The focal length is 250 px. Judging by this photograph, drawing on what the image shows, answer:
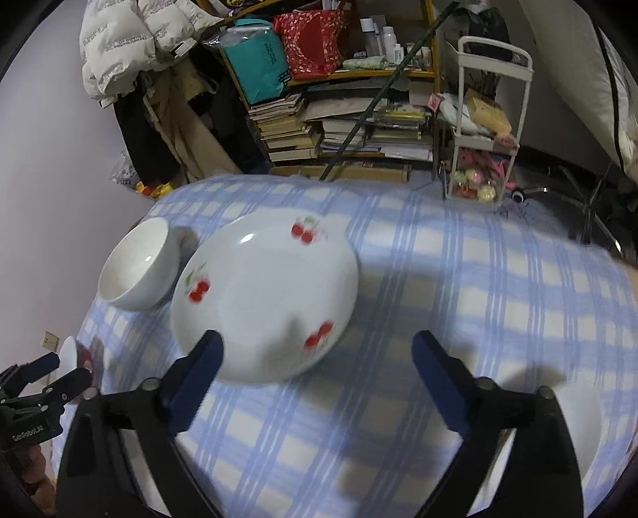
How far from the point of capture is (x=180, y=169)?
88.0 centimetres

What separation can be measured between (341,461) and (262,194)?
32.2 cm

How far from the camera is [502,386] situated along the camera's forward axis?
138mm

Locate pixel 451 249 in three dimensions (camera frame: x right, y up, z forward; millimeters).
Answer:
(132, 15, 217)

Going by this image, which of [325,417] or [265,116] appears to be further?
[265,116]

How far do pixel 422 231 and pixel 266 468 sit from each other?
26.7 cm

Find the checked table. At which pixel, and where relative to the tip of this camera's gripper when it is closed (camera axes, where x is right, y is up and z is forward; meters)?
(459, 279), offset (0.127, 0.023, 0.068)

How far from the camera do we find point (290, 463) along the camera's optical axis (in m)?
0.147

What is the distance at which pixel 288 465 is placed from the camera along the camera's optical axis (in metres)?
0.147

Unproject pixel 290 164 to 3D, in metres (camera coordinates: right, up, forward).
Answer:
(-0.118, 0.425, 0.984)

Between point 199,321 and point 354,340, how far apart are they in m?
0.156

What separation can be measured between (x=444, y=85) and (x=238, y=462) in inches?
36.67

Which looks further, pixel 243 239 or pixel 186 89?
pixel 186 89

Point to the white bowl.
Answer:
(138, 271)

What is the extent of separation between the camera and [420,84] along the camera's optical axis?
22.94 inches

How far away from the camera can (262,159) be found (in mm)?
1042

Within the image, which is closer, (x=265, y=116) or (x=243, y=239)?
(x=243, y=239)

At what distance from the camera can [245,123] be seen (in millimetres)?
877

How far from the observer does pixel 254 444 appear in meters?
0.161
